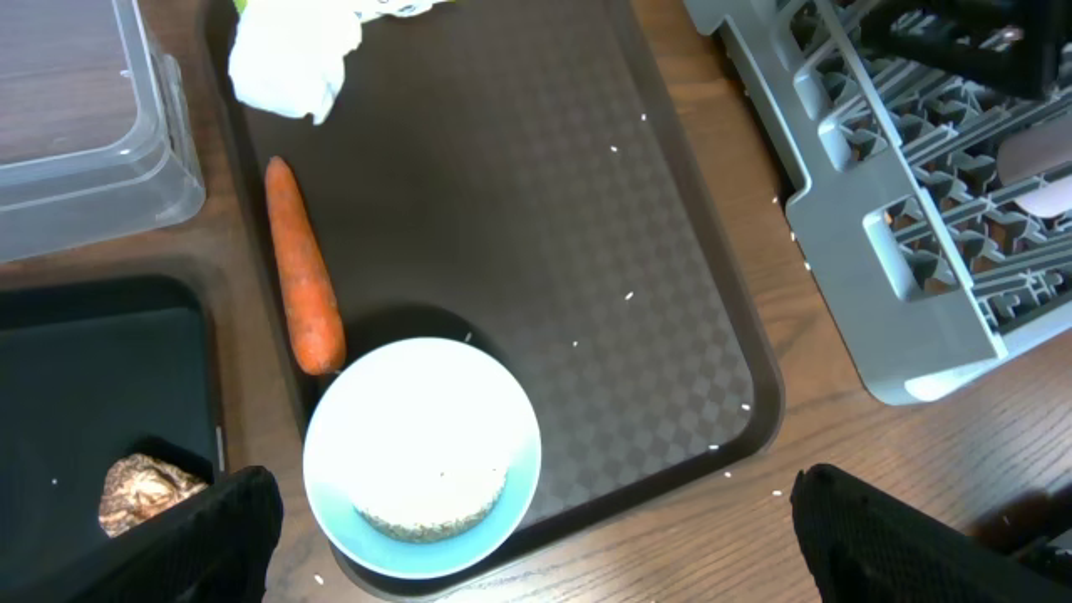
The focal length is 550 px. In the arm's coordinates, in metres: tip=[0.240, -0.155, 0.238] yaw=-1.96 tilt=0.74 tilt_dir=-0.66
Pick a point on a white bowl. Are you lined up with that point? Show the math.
White bowl: at (424, 456)
Where the gripper would land if lowered vertically: (442, 457)
Error right in the image ≈ -0.010 m
Error up in the image ≈ 0.000 m
Image right, in the arm's axes = (cos(yaw), sin(yaw)) = (cos(-1.96), sin(-1.96)) = (-0.379, -0.925)
Image up, in the arm's axes = (-sin(yaw), cos(yaw)) = (0.925, -0.379)
Move = error right × image right + error up × image up = -0.010 × (-0.379, -0.925) + 0.000 × (0.925, -0.379) = (0.004, 0.009) m
Goal = tip + move = (0.240, -0.155) + (0.004, 0.009) = (0.244, -0.146) m
Distance to move = √(0.004² + 0.009²) = 0.010 m
Lined up (within 0.02 m)? 0.010 < 0.02, so yes
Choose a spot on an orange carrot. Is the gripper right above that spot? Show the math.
Orange carrot: at (305, 288)
Where the gripper would land if lowered vertically: (442, 457)
Error right in the image ≈ -0.082 m
Error up in the image ≈ 0.091 m
Image right, in the arm's axes = (cos(yaw), sin(yaw)) = (cos(-1.96), sin(-1.96)) = (-0.379, -0.925)
Image up, in the arm's axes = (-sin(yaw), cos(yaw)) = (0.925, -0.379)
Move = error right × image right + error up × image up = -0.082 × (-0.379, -0.925) + 0.091 × (0.925, -0.379) = (0.115, 0.041) m
Goal = tip + move = (0.240, -0.155) + (0.115, 0.041) = (0.355, -0.114) m
Distance to move = √(0.115² + 0.041²) = 0.122 m
Lined up (within 0.02 m)? 0.122 ≥ 0.02, so no
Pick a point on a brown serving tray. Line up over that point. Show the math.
Brown serving tray: at (570, 218)
Where the gripper would land if lowered vertically: (442, 457)
Error right in the image ≈ 0.079 m
Error up in the image ≈ 0.160 m
Image right, in the arm's axes = (cos(yaw), sin(yaw)) = (cos(-1.96), sin(-1.96)) = (-0.379, -0.925)
Image up, in the arm's axes = (-sin(yaw), cos(yaw)) = (0.925, -0.379)
Move = error right × image right + error up × image up = 0.079 × (-0.379, -0.925) + 0.160 × (0.925, -0.379) = (0.118, -0.134) m
Goal = tip + move = (0.240, -0.155) + (0.118, -0.134) = (0.358, -0.289) m
Distance to move = √(0.118² + (-0.134)²) = 0.179 m
Lined up before the move (within 0.02 m)? 0.179 ≥ 0.02, so no
